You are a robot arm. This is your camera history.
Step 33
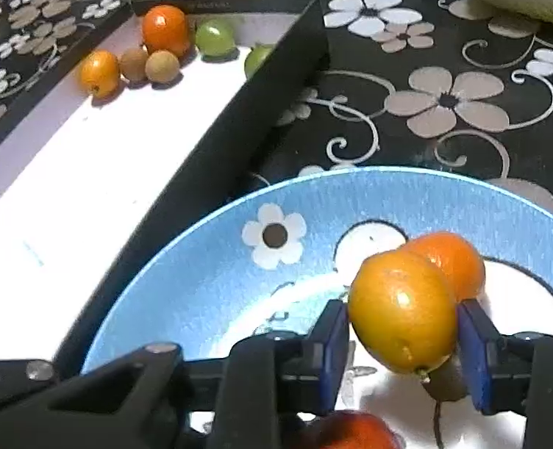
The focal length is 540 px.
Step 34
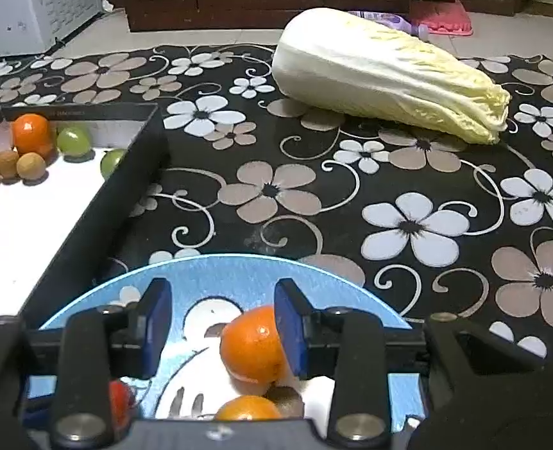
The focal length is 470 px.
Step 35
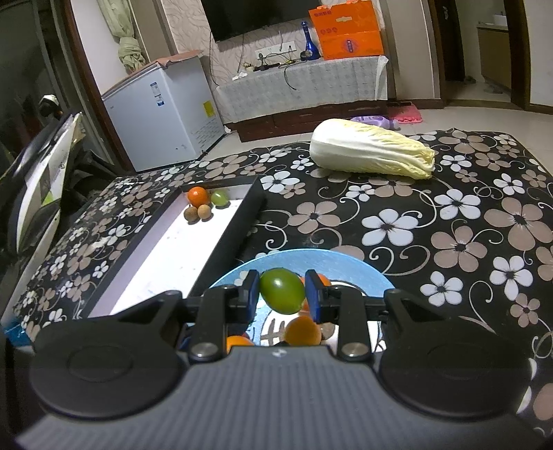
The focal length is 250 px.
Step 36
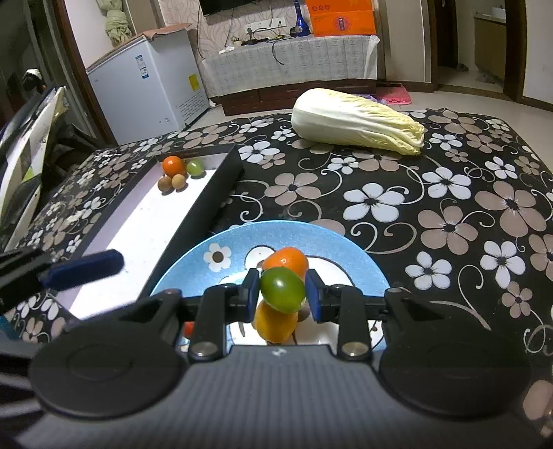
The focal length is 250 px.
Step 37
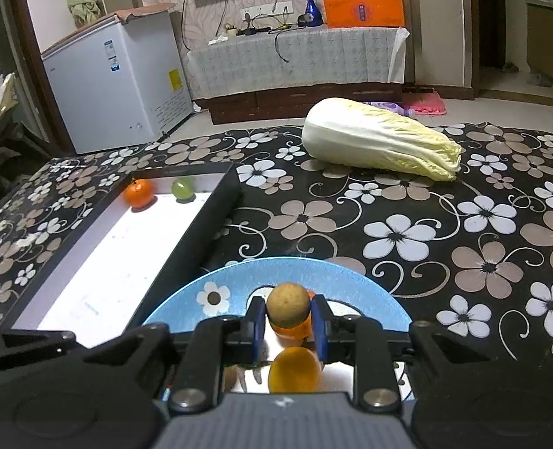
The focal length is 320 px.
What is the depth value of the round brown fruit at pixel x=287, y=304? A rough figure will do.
Around 13 cm
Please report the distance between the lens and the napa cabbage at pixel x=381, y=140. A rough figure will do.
Around 36 cm
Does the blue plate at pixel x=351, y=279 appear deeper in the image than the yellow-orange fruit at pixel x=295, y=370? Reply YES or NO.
YES
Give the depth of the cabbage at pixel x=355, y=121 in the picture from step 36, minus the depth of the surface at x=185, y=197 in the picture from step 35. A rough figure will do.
-14 cm
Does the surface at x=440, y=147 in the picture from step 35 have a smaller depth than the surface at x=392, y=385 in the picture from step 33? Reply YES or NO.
NO
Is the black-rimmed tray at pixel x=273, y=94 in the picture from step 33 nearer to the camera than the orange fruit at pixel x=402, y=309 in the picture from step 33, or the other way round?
The orange fruit
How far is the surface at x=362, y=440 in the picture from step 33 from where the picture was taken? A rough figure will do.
Around 13 cm
